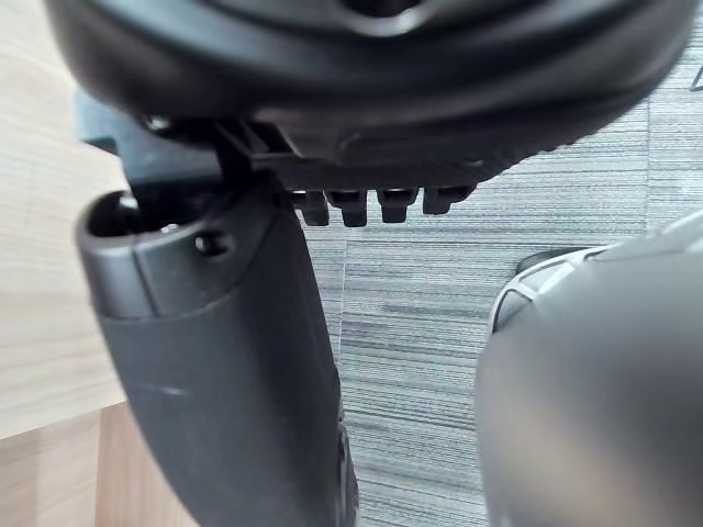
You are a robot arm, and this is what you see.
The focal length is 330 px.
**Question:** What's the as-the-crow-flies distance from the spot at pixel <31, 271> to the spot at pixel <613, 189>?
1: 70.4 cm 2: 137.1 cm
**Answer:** 1

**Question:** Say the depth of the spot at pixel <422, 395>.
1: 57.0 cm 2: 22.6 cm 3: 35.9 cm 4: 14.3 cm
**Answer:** 1

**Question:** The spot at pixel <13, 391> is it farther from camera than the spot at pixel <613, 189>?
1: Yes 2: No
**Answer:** 2

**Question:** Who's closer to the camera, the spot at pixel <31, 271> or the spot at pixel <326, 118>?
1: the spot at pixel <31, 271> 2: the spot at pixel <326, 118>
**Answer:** 2

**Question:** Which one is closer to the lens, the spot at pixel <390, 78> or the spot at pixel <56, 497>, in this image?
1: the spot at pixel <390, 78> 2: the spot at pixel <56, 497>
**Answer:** 1

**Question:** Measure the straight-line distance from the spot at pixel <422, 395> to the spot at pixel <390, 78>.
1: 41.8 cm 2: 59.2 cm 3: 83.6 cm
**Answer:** 2

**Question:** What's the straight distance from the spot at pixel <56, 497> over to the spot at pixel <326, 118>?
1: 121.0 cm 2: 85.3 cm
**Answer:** 2

